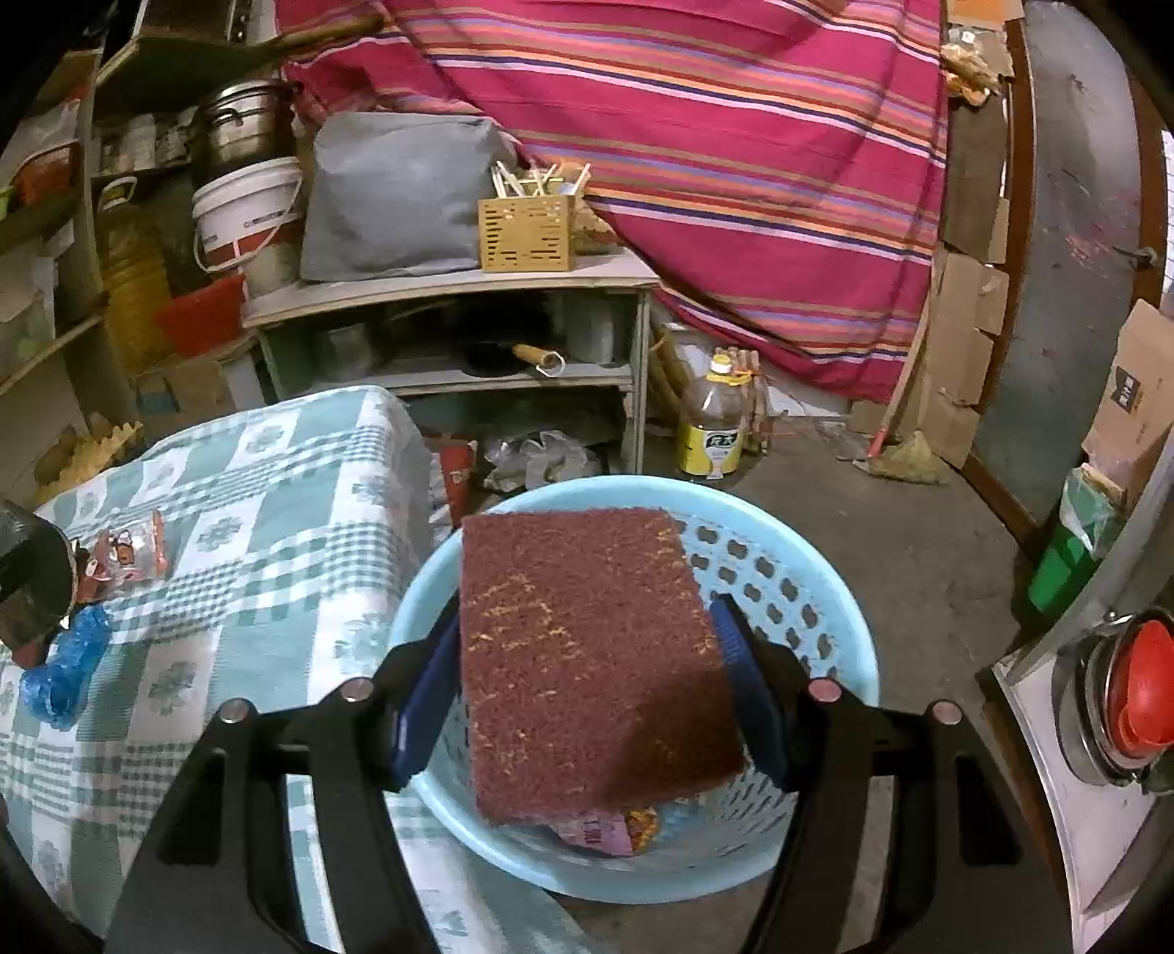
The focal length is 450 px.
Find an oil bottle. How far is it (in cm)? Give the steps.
Position in the image: (711, 432)
Edges: (680, 412), (747, 420)
Size in pixels = sqrt((747 - 680)^2 + (420 - 412)^2) = 67 px
Actual size: about 16.6 cm
Depth = focal length * actual size / size in pixels = 450 * 16.6 / 67 = 111.5 cm
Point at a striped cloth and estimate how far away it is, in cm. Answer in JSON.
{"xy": [764, 147], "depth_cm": 80.6}
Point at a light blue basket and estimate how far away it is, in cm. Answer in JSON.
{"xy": [789, 591], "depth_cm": 26.5}
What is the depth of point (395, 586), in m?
0.27
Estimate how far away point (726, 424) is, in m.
1.04
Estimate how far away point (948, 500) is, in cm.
108.7
